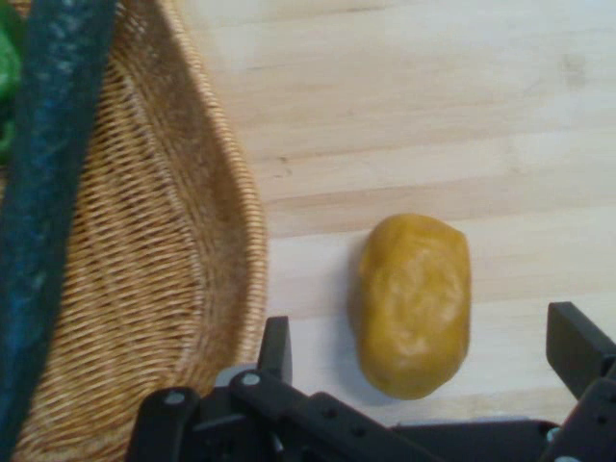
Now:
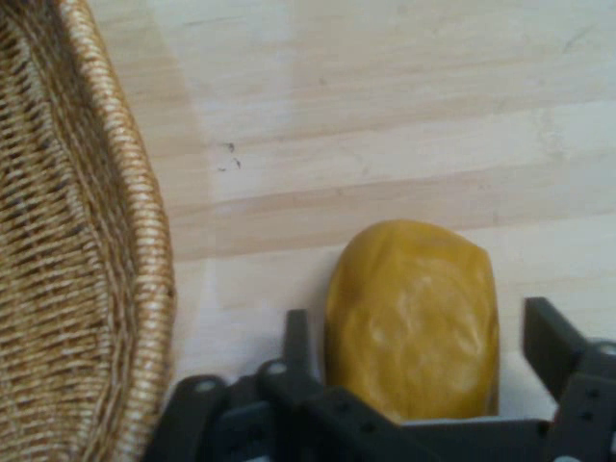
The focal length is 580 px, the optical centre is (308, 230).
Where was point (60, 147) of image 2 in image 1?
[161, 158]
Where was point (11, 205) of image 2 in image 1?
[124, 199]
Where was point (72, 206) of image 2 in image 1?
[172, 201]
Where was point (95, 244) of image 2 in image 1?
[190, 229]
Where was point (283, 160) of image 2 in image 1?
[322, 170]
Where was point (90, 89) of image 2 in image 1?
[210, 123]
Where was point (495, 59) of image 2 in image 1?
[473, 100]
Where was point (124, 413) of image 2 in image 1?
[244, 327]
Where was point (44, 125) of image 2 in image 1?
[148, 142]
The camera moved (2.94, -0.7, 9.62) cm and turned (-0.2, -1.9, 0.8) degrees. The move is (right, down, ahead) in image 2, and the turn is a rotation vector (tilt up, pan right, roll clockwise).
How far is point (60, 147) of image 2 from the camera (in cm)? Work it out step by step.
In image 1: (161, 158)
Lens distortion: small
Without the rotation = (161, 158) rotated by (0.2, 1.9, -0.8) degrees = (180, 158)
Parallax in x = 180 − 60 = 120 px
Pixels from centre = 180 − 308 = -128 px
Depth = (focal length × move right − pixels from centre × move ahead) ÷ parallax = (580 × 2.94 − (-128) × 9.62) ÷ 120 = (1705.2 − (-1231.36)) ÷ 120 = 2936.56 ÷ 120 = 24.5 cm
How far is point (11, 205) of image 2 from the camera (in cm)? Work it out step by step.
In image 1: (124, 199)
Lens distortion: small
Without the rotation = (124, 199) rotated by (0.2, 1.9, -0.8) degrees = (145, 200)
Parallax in x = 145 − 11 = 134 px
Pixels from centre = 145 − 308 = -163 px
Depth = (focal length × move right − pixels from centre × move ahead) ÷ parallax = (580 × 2.94 − (-163) × 9.62) ÷ 134 = (1705.2 − (-1568.06)) ÷ 134 = 3273.26 ÷ 134 = 24.4 cm
